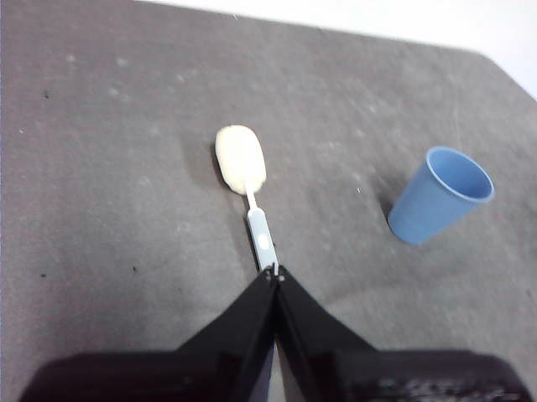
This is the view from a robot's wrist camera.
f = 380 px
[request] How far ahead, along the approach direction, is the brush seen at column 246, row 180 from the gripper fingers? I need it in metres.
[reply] around 0.292 m
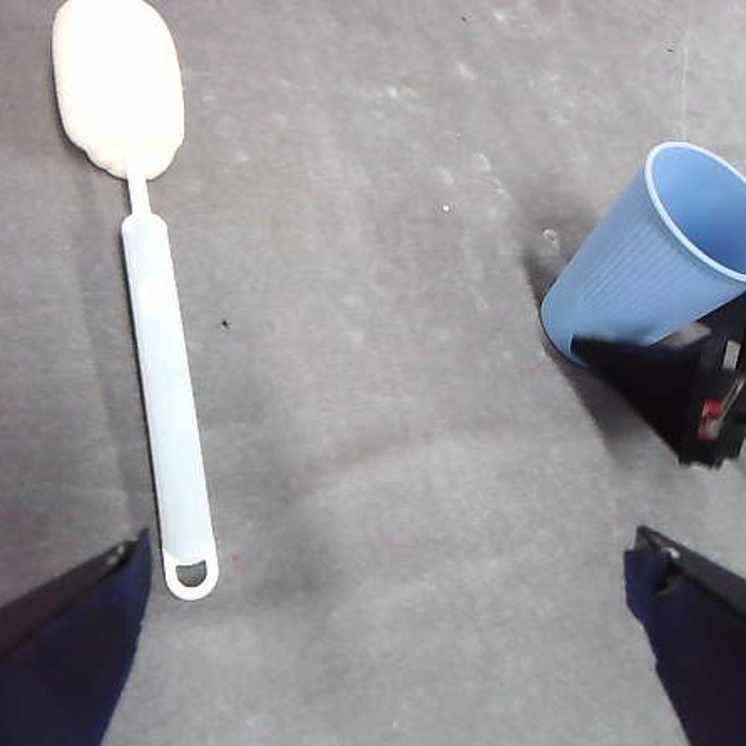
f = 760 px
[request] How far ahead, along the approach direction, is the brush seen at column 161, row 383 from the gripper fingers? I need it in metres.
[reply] around 0.167 m
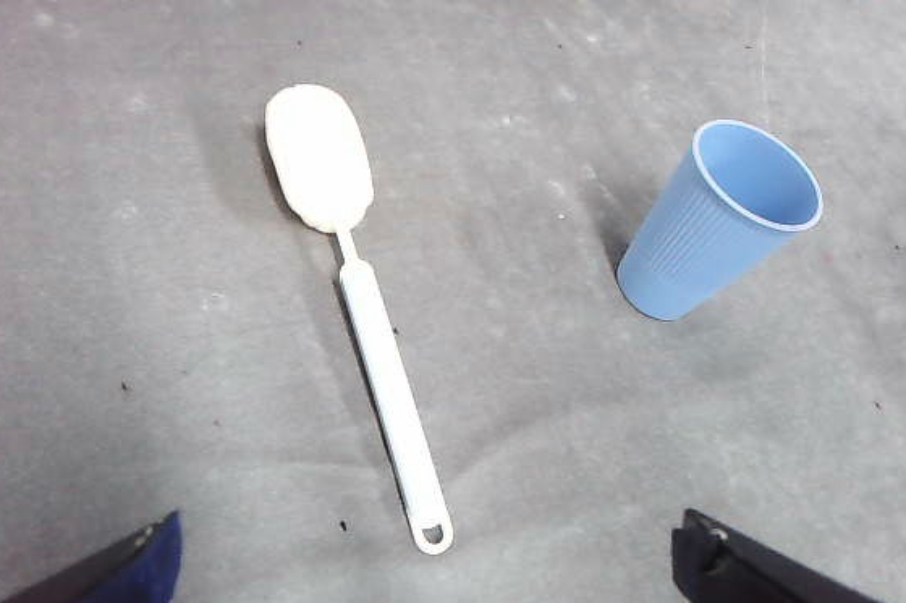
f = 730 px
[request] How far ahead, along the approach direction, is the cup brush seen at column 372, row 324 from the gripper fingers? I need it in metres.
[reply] around 0.261 m
